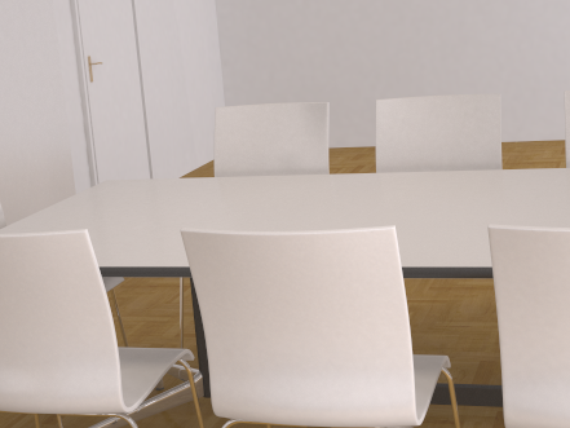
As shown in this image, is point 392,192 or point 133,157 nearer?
point 392,192

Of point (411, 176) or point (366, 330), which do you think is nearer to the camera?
point (366, 330)

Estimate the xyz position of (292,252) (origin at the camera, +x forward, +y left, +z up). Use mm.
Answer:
(2394, -16, -80)

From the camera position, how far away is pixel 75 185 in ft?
22.5

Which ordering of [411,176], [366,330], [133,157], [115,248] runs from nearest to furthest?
[366,330] < [115,248] < [411,176] < [133,157]

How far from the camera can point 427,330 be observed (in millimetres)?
4560

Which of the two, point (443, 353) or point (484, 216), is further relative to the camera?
point (443, 353)

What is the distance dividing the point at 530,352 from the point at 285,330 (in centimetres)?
52

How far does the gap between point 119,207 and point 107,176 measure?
3452 millimetres

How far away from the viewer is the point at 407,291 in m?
5.09

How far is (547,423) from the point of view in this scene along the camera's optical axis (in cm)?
240

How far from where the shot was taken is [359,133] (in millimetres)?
8990

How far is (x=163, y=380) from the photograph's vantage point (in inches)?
167

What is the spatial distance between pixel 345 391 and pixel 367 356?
0.31ft

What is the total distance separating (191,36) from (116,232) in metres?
5.36

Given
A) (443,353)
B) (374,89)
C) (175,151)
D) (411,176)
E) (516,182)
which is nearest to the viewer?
(516,182)

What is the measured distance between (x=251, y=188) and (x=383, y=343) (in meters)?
1.54

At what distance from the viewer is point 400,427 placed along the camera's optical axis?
2.58 meters

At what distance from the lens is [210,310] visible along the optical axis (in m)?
2.57

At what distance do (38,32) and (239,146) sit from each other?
81.2 inches

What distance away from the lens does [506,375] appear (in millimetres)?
2426

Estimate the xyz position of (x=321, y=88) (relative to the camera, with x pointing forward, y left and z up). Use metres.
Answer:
(9.00, -0.28, 0.99)

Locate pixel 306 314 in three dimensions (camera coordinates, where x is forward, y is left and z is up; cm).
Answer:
(248, -5, -22)
